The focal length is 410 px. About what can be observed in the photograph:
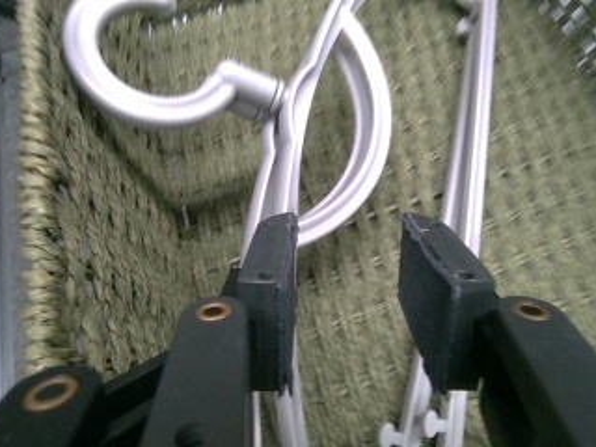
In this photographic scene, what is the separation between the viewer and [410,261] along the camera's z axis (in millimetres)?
94

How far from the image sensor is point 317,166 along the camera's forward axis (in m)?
0.228

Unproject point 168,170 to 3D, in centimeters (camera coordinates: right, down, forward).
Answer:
(-7.3, -3.0, 23.0)

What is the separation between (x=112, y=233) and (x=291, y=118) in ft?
0.268

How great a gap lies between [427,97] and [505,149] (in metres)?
0.053

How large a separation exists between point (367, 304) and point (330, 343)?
0.026m

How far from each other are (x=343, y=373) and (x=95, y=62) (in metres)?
0.163

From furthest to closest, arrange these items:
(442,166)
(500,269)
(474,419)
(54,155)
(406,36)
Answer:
(406,36), (442,166), (500,269), (474,419), (54,155)

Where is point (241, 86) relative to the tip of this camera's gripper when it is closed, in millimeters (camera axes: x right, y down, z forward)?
(-35, -61, 46)

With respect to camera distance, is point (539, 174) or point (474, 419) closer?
point (474, 419)

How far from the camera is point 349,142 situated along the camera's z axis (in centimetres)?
23.1

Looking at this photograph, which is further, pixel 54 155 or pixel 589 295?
pixel 589 295

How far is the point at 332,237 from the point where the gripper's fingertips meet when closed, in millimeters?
100

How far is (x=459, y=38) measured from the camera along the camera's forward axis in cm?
24.7

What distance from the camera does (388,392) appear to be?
7.24 inches

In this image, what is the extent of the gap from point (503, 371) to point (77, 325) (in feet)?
0.306

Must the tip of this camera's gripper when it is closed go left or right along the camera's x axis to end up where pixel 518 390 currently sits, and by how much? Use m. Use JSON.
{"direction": "right", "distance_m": 0.020}

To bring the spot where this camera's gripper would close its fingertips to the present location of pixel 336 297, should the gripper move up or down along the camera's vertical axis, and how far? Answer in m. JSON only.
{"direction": "down", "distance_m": 0.029}

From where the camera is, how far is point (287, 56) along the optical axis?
255 mm

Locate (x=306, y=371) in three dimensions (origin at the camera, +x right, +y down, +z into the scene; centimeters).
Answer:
(0.4, 7.0, 19.1)

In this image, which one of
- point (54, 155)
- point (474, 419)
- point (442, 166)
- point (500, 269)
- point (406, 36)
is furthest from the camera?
point (406, 36)

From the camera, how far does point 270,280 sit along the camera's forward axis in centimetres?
7.4

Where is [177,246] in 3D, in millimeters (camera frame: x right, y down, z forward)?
(-61, 12, 207)

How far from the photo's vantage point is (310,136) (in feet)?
0.771

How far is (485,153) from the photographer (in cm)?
21.4

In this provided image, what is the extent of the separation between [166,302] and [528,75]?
235mm

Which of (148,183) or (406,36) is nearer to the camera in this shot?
(148,183)
